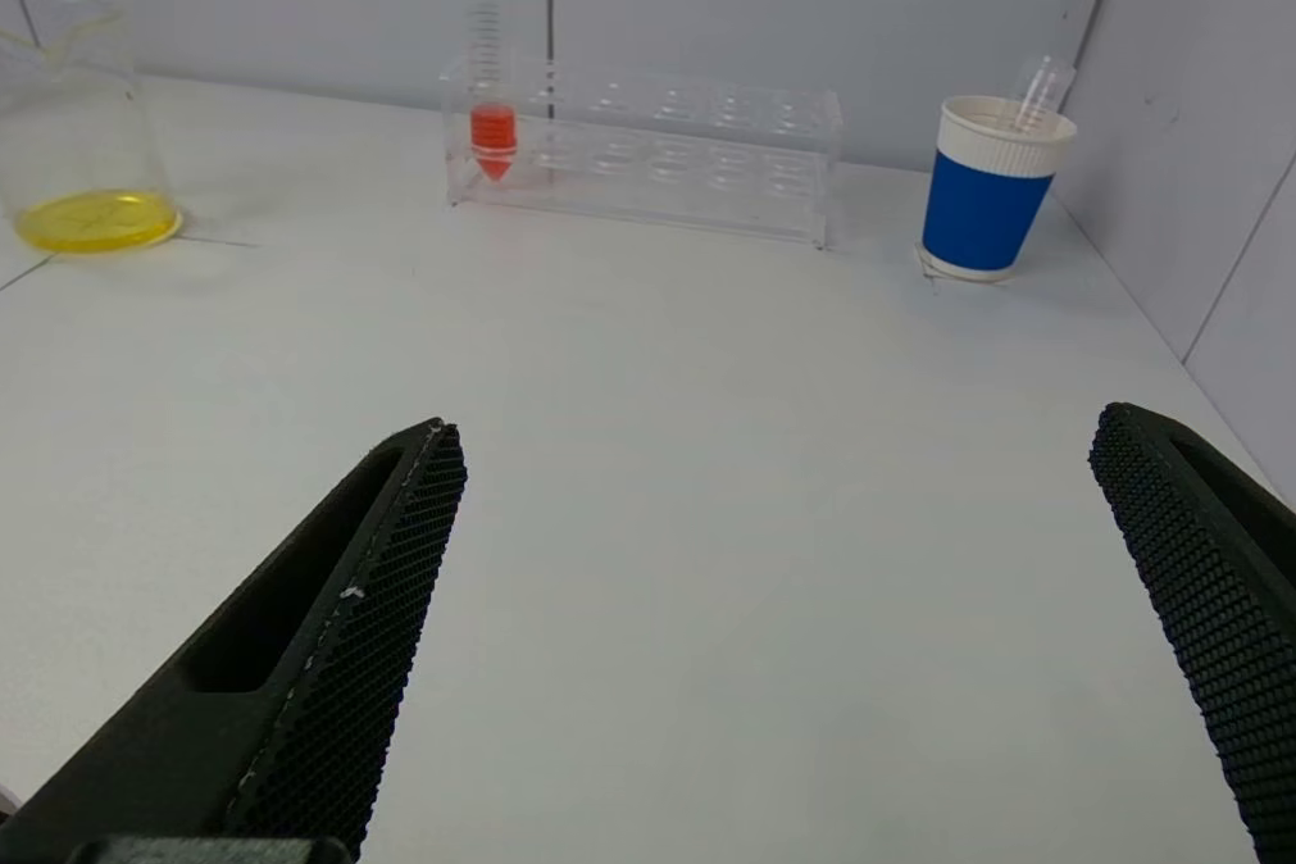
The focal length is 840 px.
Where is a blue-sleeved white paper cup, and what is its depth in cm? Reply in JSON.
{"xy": [995, 162], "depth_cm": 45.6}
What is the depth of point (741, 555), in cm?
30.3
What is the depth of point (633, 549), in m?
0.30
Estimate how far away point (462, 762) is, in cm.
22.8
